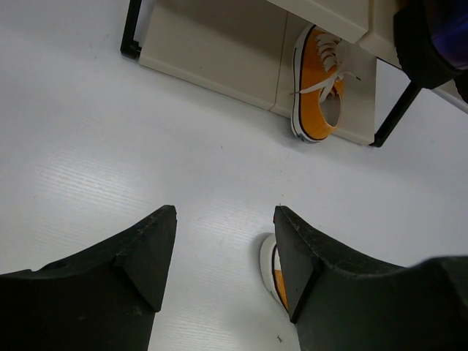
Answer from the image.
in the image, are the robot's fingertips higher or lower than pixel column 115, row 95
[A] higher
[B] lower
B
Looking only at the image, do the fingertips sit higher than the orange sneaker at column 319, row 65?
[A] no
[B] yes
A
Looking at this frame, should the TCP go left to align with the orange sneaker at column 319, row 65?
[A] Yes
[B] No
B
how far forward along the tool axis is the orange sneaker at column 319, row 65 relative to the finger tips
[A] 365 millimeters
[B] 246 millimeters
A
